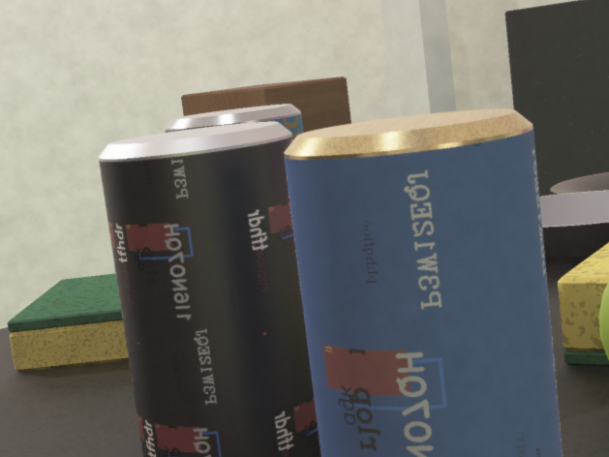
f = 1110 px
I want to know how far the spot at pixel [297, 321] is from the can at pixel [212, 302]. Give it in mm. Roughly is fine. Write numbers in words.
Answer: Thirty-two millimetres.
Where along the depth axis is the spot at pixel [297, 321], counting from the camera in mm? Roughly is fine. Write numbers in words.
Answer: Three hundred sixty-nine millimetres.
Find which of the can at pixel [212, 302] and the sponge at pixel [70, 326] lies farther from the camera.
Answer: The sponge.
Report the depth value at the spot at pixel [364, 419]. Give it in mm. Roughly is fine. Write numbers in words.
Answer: Two hundred eighty millimetres.
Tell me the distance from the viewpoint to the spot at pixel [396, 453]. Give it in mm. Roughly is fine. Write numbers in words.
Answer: Two hundred seventy-seven millimetres.
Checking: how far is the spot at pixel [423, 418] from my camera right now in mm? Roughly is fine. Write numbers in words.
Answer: Two hundred seventy-three millimetres.
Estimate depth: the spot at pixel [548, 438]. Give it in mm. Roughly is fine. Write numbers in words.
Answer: Two hundred eighty-seven millimetres.
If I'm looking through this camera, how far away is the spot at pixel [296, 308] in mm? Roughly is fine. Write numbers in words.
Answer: Three hundred sixty-eight millimetres.
